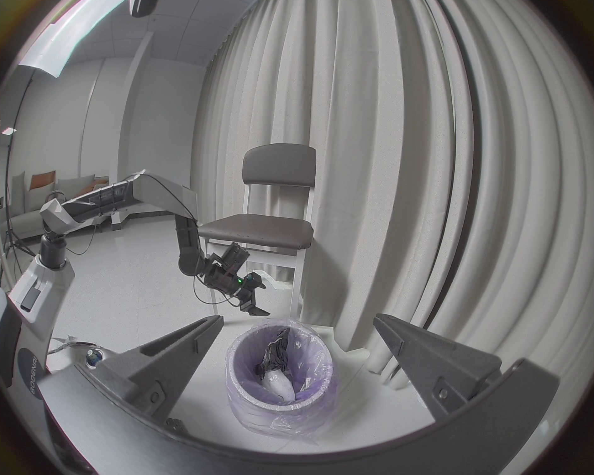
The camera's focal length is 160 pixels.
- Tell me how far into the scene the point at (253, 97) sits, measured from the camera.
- 826 millimetres
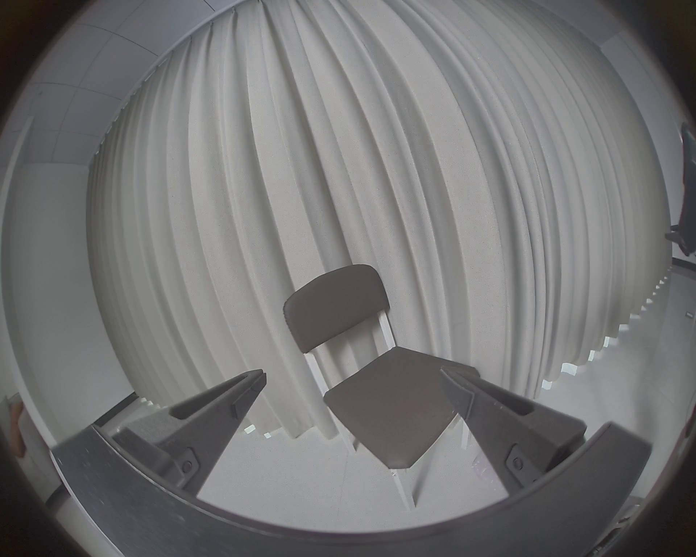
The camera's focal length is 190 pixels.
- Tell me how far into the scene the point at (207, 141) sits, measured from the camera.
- 568 millimetres
